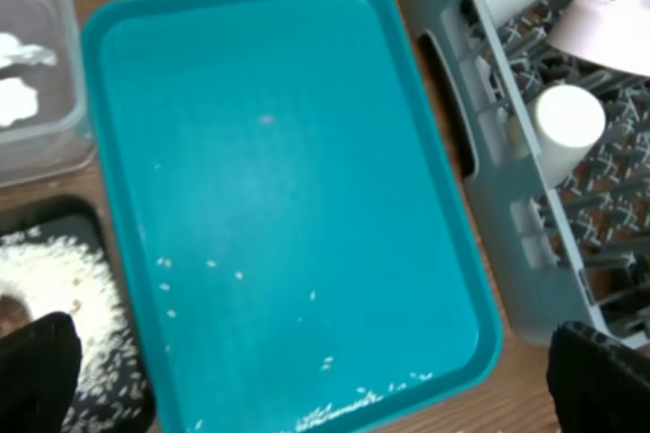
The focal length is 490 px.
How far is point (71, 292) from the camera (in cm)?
38.6
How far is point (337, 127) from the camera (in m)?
0.470
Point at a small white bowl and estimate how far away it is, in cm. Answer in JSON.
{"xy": [623, 37], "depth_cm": 43.5}
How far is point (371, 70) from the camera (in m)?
0.493
